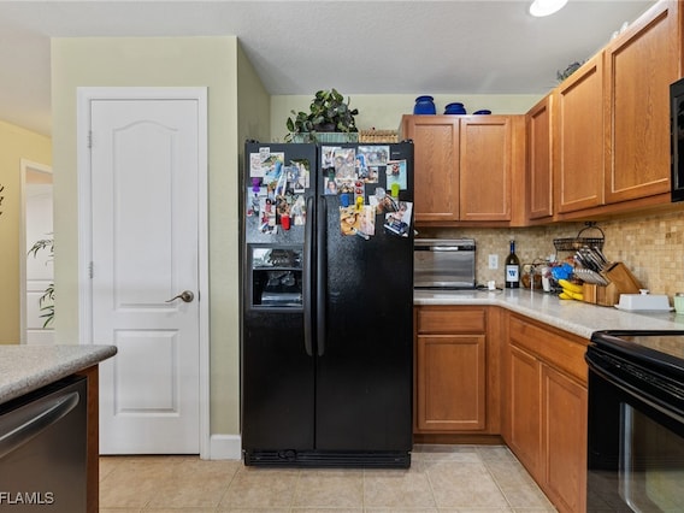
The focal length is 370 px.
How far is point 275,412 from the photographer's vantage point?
2.01 metres

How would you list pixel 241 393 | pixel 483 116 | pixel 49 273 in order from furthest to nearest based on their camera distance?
pixel 49 273 > pixel 483 116 > pixel 241 393

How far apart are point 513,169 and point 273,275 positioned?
70.8 inches

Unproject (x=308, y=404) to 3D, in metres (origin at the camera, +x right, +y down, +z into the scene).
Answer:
(-0.18, 0.80, 1.99)

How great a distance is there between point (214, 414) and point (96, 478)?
1233 millimetres

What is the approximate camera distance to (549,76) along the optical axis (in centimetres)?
253

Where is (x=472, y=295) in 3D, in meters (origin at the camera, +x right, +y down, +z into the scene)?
(0.84, 0.25, 2.32)

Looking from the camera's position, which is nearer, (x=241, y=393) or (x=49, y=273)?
(x=241, y=393)

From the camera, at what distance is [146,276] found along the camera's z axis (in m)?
2.19

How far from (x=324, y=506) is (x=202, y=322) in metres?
1.16

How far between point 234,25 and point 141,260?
1425 mm

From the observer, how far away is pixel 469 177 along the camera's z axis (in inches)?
100

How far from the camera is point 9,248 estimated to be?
3639 millimetres

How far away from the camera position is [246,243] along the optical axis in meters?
2.01

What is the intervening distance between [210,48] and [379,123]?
1305 mm

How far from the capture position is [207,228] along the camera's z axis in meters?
2.17

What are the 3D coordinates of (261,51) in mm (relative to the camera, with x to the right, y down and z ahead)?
(-493, -1275, 2297)

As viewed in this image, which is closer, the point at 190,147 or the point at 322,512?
the point at 322,512

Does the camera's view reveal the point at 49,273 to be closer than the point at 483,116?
No

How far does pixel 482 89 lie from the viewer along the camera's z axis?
2772 millimetres

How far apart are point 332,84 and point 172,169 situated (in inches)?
51.9

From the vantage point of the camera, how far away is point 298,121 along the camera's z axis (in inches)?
93.1

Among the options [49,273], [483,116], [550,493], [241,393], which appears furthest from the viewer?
[49,273]
